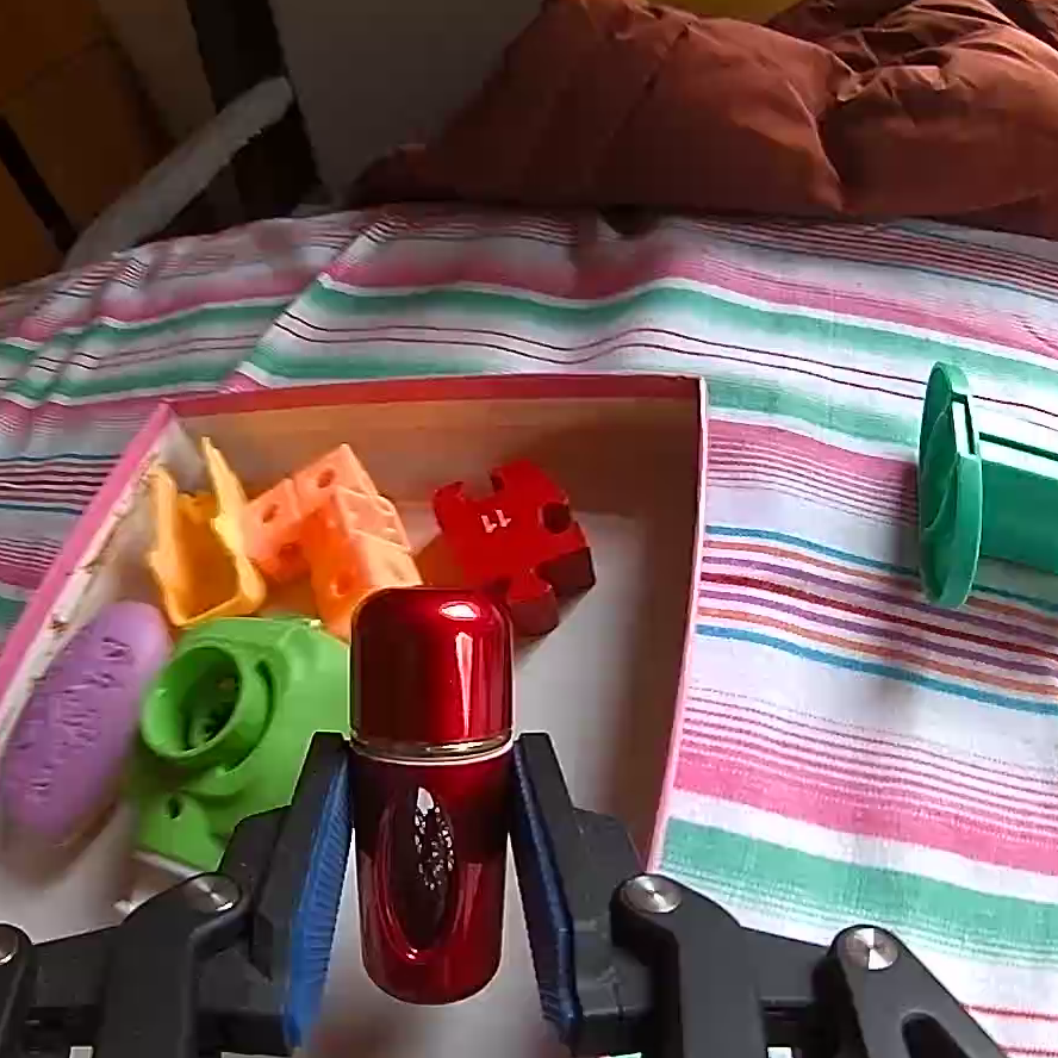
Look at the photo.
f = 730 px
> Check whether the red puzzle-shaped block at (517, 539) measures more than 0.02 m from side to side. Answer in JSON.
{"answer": true}
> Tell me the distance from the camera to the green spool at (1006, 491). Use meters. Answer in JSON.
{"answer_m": 0.135}
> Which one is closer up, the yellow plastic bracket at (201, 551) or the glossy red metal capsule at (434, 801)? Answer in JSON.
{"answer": "glossy red metal capsule"}
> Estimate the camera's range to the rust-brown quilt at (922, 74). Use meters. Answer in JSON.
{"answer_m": 0.207}
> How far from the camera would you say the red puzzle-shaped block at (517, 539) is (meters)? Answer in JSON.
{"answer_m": 0.182}
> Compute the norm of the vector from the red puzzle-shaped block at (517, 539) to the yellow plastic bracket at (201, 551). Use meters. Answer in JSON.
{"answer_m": 0.094}
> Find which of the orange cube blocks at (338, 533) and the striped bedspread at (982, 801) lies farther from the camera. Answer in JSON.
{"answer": "orange cube blocks"}
